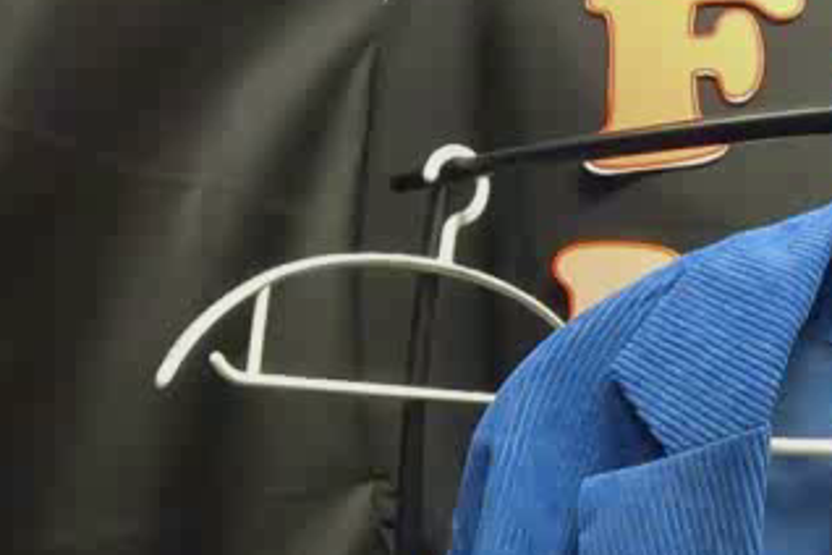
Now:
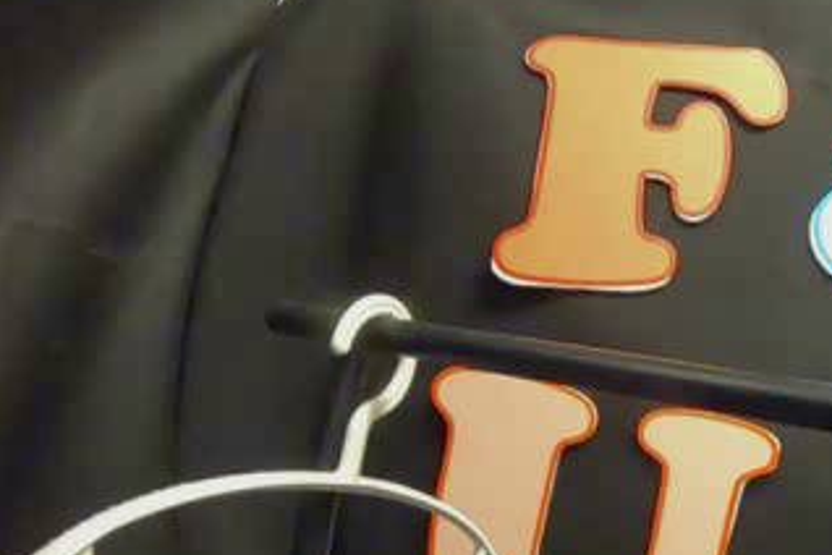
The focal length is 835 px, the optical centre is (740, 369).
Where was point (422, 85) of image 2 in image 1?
[510, 41]
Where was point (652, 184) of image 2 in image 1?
[703, 79]
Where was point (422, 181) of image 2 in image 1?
[523, 113]
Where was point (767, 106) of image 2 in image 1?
[788, 3]
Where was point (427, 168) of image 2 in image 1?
[525, 103]
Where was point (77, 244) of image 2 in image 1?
[255, 196]
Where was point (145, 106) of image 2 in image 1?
[291, 91]
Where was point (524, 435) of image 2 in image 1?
hidden
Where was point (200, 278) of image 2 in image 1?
[362, 217]
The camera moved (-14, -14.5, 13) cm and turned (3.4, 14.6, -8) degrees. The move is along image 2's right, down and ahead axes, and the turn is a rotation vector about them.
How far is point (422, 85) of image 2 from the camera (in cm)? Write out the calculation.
Match in image 1: (510, 41)
Lens distortion: too large to triangulate
Depth by eye: about 77.2 cm
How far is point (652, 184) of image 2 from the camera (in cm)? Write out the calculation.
Match in image 1: (703, 79)
Lens distortion: too large to triangulate
Depth by eye: about 78.3 cm
